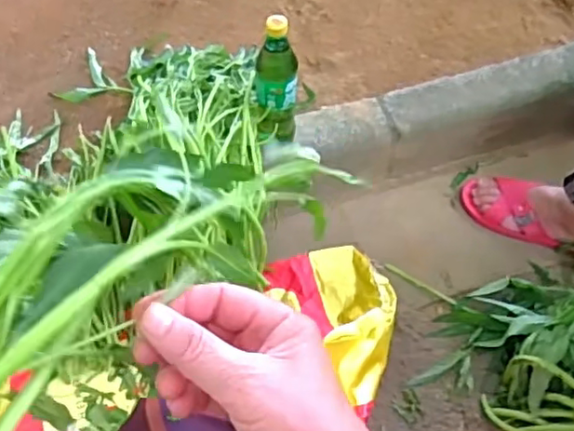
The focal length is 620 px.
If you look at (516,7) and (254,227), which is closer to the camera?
(254,227)

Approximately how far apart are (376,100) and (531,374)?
1.711ft

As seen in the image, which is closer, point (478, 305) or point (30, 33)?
point (478, 305)

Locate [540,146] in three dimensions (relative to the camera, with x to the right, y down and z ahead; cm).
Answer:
(51.8, -14.1, 131.8)

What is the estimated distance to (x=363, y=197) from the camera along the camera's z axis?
119.1 centimetres

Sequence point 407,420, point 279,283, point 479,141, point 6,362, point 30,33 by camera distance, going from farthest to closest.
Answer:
point 30,33 → point 479,141 → point 279,283 → point 407,420 → point 6,362

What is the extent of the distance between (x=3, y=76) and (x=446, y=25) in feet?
3.10

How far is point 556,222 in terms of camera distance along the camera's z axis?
1.13m

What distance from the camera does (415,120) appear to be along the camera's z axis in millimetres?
1111

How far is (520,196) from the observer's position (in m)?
1.14

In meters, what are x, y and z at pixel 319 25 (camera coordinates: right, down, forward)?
(0.068, -0.408, 1.350)

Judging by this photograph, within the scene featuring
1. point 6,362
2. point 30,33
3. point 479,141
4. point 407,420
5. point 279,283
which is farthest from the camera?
point 30,33

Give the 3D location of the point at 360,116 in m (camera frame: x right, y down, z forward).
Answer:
(0.126, -0.171, 1.094)

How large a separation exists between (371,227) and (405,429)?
0.36 metres

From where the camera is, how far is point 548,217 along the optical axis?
1136 millimetres

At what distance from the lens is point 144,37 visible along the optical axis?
135.2 centimetres

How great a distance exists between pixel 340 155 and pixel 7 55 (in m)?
0.76

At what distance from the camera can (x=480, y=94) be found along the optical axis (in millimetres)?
1150

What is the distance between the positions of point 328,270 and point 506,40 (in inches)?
26.08

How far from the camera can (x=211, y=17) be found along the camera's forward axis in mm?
1390

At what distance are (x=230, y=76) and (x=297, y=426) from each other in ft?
2.98

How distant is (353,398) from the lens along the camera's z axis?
0.86 meters

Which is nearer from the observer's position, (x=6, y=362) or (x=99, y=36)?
(x=6, y=362)
